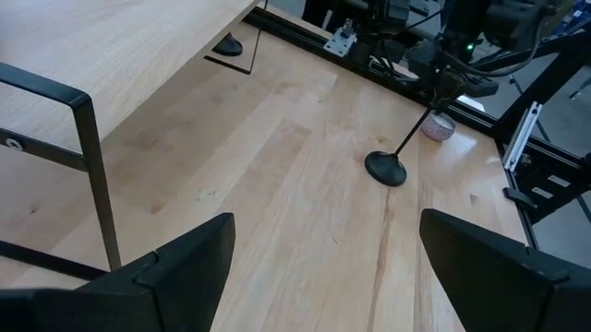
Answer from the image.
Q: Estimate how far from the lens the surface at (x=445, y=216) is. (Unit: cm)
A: 10
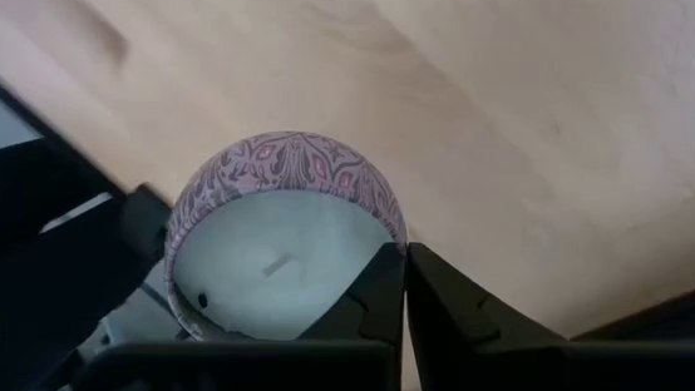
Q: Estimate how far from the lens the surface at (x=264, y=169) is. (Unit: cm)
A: 9
